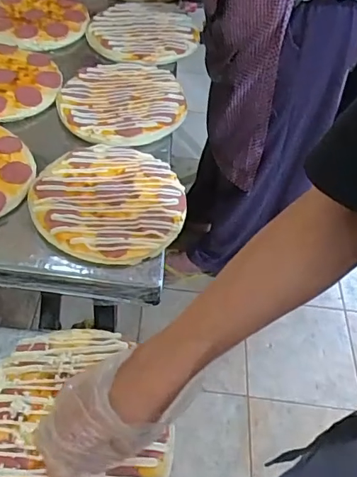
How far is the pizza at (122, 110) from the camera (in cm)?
74.2
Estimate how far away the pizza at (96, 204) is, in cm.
61.5
